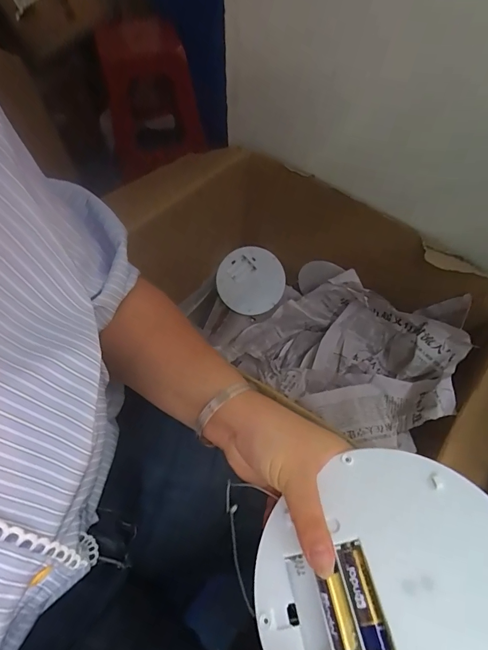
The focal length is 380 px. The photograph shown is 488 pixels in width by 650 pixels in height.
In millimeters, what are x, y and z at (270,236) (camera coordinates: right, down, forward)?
(58, -190, 813)

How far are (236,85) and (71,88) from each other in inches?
43.23

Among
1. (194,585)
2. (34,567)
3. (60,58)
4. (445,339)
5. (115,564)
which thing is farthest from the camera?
(60,58)

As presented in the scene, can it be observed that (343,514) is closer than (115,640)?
Yes

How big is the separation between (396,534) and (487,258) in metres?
0.527

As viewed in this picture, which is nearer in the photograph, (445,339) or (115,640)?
(115,640)

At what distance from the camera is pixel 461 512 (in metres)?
0.222

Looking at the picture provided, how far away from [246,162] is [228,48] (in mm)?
176

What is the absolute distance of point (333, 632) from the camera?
0.206 m

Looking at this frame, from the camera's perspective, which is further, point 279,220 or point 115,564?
point 279,220

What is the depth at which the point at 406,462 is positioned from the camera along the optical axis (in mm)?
243

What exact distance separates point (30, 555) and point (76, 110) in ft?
5.445

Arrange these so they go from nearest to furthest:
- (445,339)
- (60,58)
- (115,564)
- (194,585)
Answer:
1. (115,564)
2. (194,585)
3. (445,339)
4. (60,58)

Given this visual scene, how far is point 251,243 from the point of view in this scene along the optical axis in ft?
2.752

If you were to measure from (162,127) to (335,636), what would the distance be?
1594 millimetres

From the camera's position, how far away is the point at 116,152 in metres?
1.509

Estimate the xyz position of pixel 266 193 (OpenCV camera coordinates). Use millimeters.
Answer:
(43, -256, 742)

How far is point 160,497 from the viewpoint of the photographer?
0.409 m

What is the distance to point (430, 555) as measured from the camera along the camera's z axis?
0.214 meters

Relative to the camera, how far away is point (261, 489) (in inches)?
10.98

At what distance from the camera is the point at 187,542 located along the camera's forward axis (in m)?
0.416

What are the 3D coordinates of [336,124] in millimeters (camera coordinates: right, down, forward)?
(113, -245, 466)

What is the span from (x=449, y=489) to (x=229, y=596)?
0.980 ft
